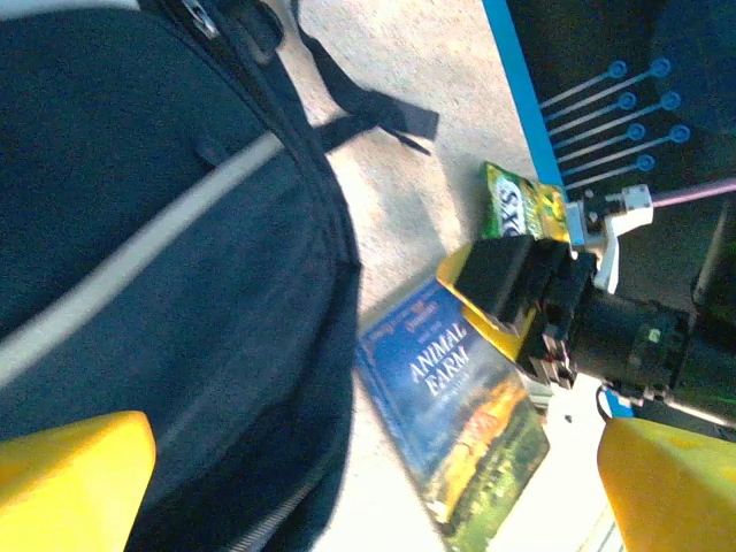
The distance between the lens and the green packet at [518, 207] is 43.7 cm.
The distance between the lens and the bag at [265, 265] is 20.9 cm.
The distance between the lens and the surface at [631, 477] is 8.2 cm.
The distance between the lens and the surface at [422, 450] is 32.9 cm.
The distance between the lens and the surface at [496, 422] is 38.5 cm.
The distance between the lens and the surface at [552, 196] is 48.5 cm.
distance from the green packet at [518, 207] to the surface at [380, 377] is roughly 23.0 cm
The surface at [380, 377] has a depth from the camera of 31.7 cm.
